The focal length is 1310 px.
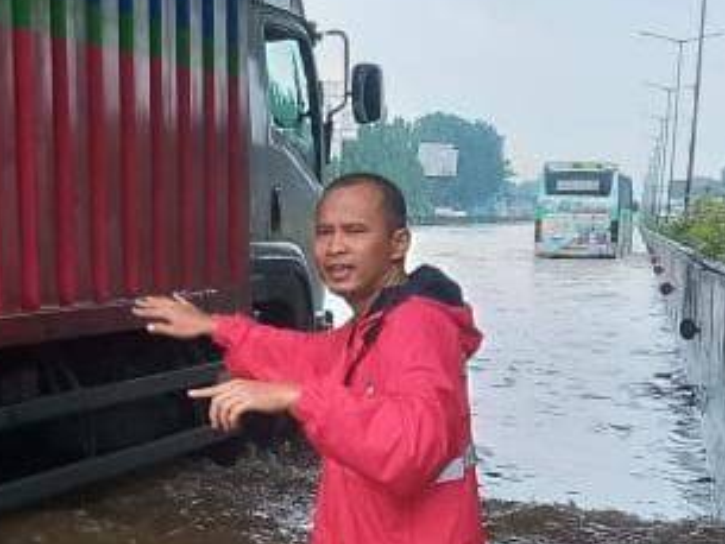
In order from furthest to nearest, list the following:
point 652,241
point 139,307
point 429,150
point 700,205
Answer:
point 429,150 → point 652,241 → point 700,205 → point 139,307

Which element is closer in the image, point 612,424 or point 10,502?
point 10,502

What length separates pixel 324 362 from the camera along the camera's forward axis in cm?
278

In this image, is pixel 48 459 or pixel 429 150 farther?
pixel 429 150

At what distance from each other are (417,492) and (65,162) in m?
2.92

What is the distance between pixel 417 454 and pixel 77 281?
3.11m

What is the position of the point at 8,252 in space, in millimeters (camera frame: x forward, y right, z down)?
(4565, -1264, -73)

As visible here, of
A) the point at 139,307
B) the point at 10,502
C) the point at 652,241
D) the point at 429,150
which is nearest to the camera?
the point at 139,307

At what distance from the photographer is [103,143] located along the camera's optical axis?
5.24m

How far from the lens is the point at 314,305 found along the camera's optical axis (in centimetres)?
799

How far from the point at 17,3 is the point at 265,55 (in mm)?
2792

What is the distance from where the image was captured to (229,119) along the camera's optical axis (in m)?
6.57

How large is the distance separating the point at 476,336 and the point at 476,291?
2179 cm

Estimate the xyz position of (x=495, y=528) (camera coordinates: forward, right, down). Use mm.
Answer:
(6330, 627, 1229)

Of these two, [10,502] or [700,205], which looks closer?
[10,502]

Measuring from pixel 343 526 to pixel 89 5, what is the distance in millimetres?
3162

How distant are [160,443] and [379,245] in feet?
12.4

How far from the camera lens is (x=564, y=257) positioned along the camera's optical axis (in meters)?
40.2

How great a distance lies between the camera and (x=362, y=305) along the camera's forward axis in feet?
8.76

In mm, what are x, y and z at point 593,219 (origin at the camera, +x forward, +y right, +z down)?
(40239, 6696, -1499)

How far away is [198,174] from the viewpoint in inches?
243

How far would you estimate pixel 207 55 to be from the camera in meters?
6.31

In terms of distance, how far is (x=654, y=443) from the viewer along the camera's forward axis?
9.15 m
